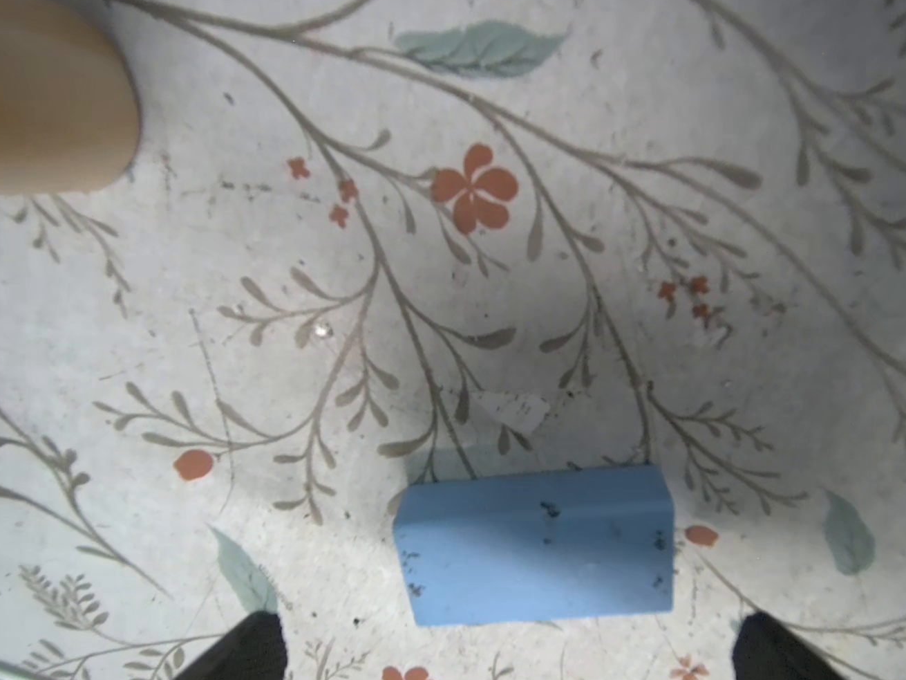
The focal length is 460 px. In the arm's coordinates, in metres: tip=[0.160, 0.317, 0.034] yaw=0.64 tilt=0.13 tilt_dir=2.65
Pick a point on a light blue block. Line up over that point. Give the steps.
Light blue block: at (535, 546)
Spot straight below the gripper: (508, 594)
Offset right in the image ≈ 0.006 m
Offset up in the image ≈ 0.013 m
Image right, in the arm's axes = (cos(yaw), sin(yaw)) = (cos(0.64), sin(0.64)) = (0.802, 0.597)
Image up, in the arm's axes = (-sin(yaw), cos(yaw)) = (-0.597, 0.802)
Move = offset right × image right + offset up × image up = 0.006 × (0.802, 0.597) + 0.013 × (-0.597, 0.802) = (-0.003, 0.014) m
New position = tip + move = (0.160, 0.317) + (-0.003, 0.014) = (0.157, 0.331) m
Distance to move = √((-0.003)² + 0.014²) = 0.014 m
Lined up before the move (within 0.02 m)? 0.014 < 0.02, so yes
